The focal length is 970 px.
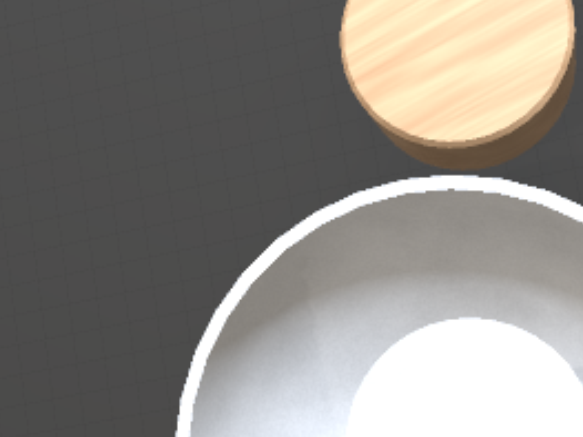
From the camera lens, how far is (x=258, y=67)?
0.904ft

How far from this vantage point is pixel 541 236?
0.214 meters

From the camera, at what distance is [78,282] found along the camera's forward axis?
0.281 metres

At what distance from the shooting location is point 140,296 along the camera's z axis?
0.275 metres

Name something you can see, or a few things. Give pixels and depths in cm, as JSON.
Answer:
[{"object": "cylinder", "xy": [462, 43], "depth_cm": 23.1}]

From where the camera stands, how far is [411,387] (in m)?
0.244

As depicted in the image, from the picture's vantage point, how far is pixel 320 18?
0.894ft

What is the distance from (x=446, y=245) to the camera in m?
0.228
